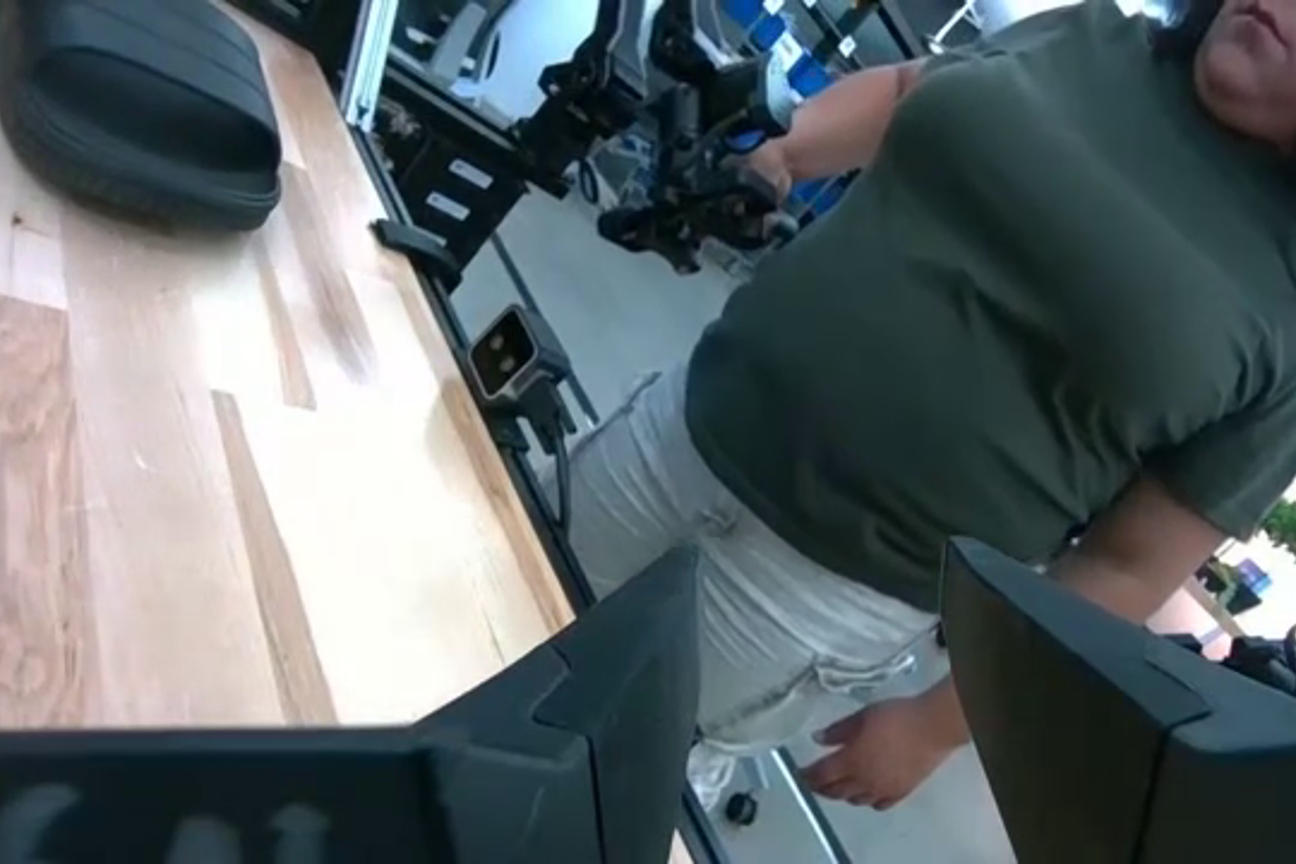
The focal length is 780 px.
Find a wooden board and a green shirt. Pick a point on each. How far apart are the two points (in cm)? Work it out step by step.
Wooden board: at (262, 562), depth ≈ 25.3 cm
Green shirt: at (1066, 313), depth ≈ 48.3 cm
Offset across the image ≈ 37.8 cm
Depth offset = 48.3 − 25.3 = 23.0 cm
Total distance = √(offset across the image² + depth offset²) = √(37.8² + 23.0²) = 44.2 cm
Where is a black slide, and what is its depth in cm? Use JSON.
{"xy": [133, 92], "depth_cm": 32.1}
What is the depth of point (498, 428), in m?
0.409
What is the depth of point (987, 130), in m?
0.501
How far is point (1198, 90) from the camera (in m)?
0.521
